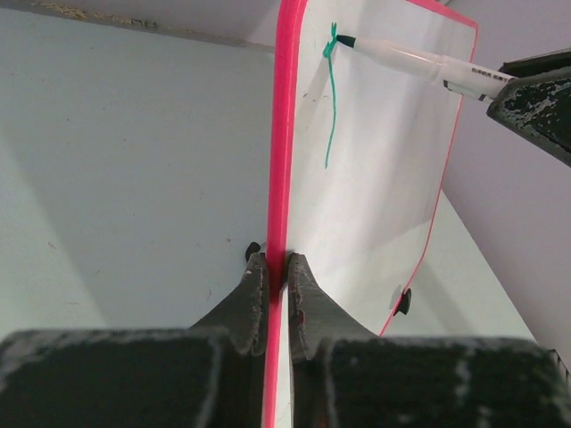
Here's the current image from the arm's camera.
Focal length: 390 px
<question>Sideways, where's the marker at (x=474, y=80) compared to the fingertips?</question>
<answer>From here, 6.5cm right.</answer>
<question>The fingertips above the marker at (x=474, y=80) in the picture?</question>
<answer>No.</answer>
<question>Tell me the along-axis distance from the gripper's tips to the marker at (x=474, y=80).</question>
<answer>3.5cm or so.</answer>
